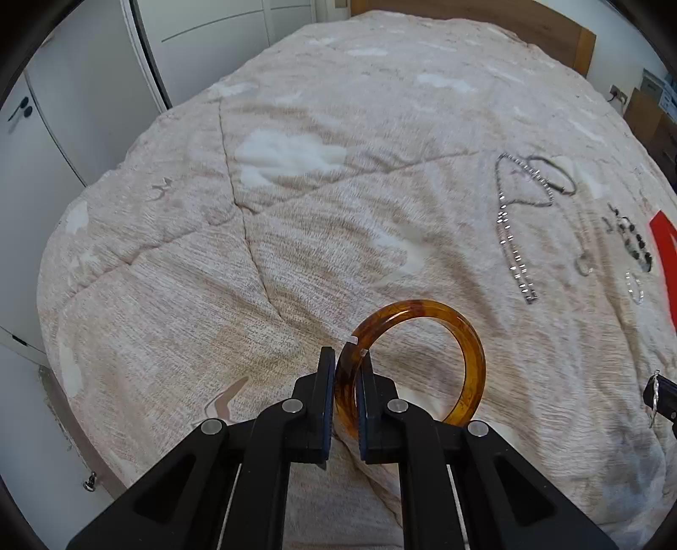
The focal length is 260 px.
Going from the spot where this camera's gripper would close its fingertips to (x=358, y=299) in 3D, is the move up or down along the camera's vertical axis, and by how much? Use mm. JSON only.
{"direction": "up", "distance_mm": 28}

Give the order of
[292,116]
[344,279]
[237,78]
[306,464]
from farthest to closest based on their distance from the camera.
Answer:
[237,78]
[292,116]
[344,279]
[306,464]

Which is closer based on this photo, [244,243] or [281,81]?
[244,243]

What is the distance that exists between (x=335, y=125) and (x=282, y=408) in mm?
243

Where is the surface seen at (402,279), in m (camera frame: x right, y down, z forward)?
(0.036, -0.006, 0.160)

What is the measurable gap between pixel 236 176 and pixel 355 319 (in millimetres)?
164

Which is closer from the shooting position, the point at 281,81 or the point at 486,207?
the point at 486,207

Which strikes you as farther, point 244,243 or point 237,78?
point 237,78

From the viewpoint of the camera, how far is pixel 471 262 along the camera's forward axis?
0.530 ft

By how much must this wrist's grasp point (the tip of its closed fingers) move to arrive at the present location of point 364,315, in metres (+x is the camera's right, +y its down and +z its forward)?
(0.012, -0.019, 0.021)

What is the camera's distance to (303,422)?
7.4 centimetres

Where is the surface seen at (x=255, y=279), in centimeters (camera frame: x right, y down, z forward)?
(-5.7, -0.5, 16.1)

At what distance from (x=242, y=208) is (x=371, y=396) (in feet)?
0.556

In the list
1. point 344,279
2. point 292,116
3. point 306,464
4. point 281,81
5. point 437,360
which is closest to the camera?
point 306,464

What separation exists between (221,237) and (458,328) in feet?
0.552

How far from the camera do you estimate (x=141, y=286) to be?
0.530 feet

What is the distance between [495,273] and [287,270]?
14.1cm

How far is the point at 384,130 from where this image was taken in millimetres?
213

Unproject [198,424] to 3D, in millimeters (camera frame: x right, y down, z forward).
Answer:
(-81, 75, 114)

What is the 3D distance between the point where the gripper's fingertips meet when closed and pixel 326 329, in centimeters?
2.3

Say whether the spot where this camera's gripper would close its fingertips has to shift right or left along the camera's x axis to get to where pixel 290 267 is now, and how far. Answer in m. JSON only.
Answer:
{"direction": "left", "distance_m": 0.034}

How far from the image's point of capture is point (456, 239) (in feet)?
0.551

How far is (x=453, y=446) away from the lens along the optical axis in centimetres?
6.3

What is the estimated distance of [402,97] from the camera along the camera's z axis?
259 mm

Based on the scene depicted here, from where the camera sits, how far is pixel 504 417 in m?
0.118

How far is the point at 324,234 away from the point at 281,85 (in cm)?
31.3

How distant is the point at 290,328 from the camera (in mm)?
147
